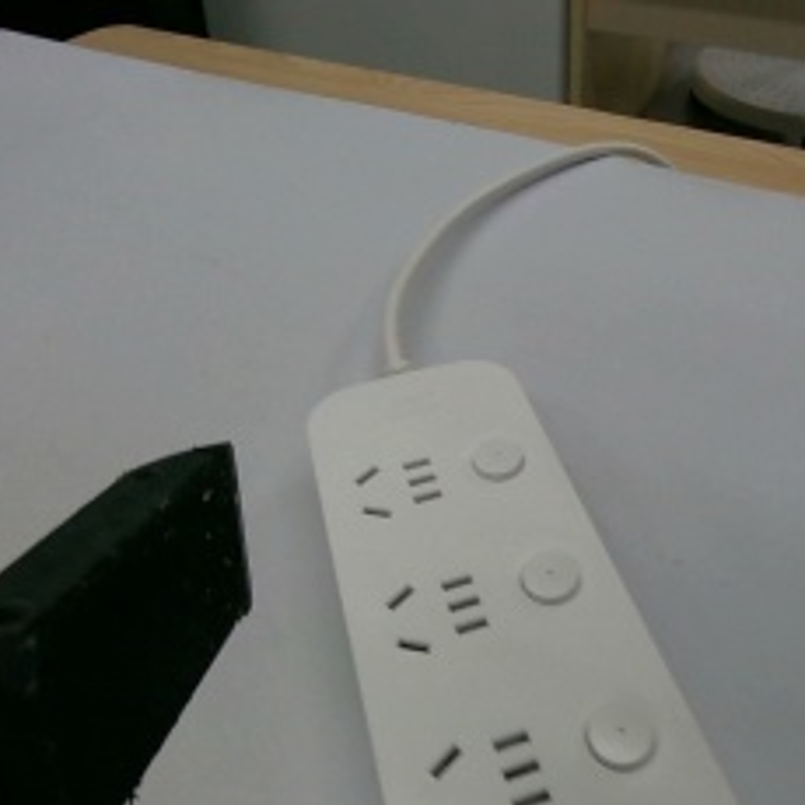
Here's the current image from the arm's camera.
To slide the power strip toward the centre of the photo, which side of it should I push, left or right? Right
To slip past the round button seen at [621, 729] without contact, should the gripper travel along the left or right part of the frame? Left
